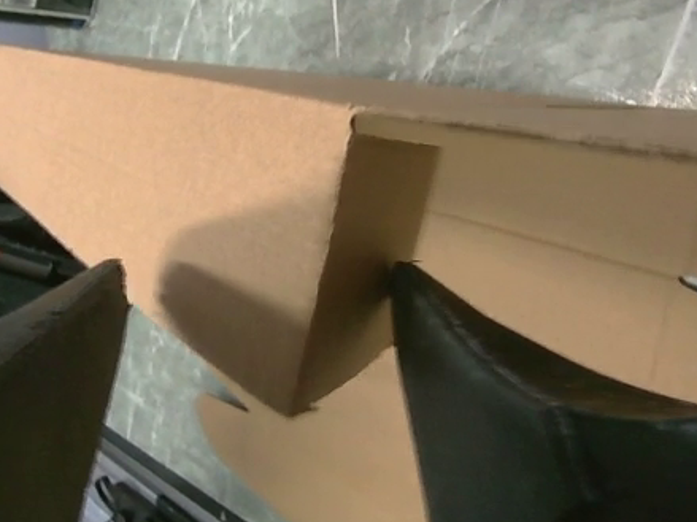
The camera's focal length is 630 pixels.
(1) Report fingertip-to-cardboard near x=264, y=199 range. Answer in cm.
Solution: Looks like 2.7 cm.
